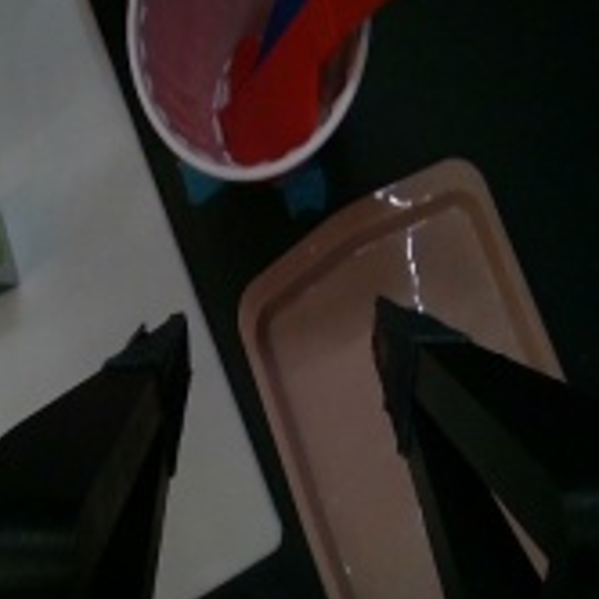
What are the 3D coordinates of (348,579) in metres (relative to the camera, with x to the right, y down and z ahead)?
(0.027, 0.118, 0.326)

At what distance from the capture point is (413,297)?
13.01 inches

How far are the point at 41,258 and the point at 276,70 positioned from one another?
7.24 inches

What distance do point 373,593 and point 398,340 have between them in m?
0.228

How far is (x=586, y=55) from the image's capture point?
32.9cm

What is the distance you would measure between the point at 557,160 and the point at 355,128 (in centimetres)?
11.4

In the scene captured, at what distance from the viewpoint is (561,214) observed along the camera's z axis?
326mm

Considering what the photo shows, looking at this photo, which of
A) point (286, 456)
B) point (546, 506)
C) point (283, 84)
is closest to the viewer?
point (546, 506)

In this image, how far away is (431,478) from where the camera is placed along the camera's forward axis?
0.393 feet

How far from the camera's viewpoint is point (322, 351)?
1.089 feet

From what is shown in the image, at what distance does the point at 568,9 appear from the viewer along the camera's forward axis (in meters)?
0.330

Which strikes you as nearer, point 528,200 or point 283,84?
point 283,84

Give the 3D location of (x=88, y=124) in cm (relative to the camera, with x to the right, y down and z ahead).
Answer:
(-13.3, -8.3, 34.5)

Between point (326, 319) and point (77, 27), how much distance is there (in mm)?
211

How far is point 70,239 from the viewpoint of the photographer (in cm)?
34.3

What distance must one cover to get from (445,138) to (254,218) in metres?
0.116

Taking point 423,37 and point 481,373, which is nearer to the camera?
point 481,373

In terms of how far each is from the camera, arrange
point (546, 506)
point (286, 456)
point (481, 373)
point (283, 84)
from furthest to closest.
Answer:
point (286, 456) > point (283, 84) > point (481, 373) > point (546, 506)

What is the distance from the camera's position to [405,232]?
33.2 centimetres

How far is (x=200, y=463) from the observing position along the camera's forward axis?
33.2 centimetres

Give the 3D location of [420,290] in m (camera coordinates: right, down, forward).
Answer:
(0.068, -0.004, 0.330)

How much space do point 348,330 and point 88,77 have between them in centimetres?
20.1

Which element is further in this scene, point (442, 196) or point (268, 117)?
point (442, 196)
